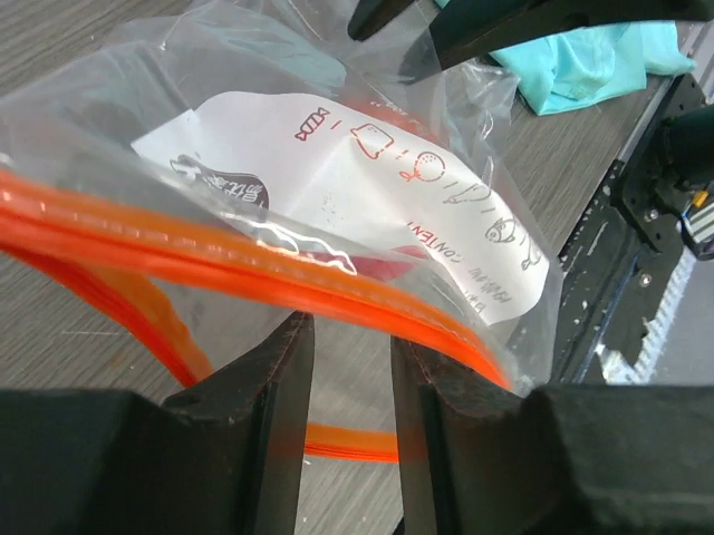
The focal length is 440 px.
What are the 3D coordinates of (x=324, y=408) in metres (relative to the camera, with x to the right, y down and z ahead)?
(-0.017, 0.071, 0.221)

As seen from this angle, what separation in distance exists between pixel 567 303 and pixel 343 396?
7.38 inches

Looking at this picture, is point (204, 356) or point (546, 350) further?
point (546, 350)

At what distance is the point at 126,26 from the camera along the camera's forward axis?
0.659 ft

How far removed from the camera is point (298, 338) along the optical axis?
0.391ft

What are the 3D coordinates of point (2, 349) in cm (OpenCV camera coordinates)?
(-13.6, 3.1, 16.6)

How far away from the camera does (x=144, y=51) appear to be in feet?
0.65

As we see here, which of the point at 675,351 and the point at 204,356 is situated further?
the point at 675,351

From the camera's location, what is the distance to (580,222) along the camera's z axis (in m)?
0.34

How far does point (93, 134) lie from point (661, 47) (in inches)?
18.84

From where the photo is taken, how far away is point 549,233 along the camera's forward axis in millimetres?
318

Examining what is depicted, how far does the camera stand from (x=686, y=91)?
42.4cm

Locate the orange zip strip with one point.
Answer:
(223, 265)

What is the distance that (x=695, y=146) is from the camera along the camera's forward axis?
0.36 metres

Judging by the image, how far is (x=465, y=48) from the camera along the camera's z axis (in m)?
0.17

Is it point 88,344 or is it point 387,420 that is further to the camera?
point 387,420

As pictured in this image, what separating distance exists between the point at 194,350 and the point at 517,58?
28.1 centimetres

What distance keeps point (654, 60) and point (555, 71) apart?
0.16m
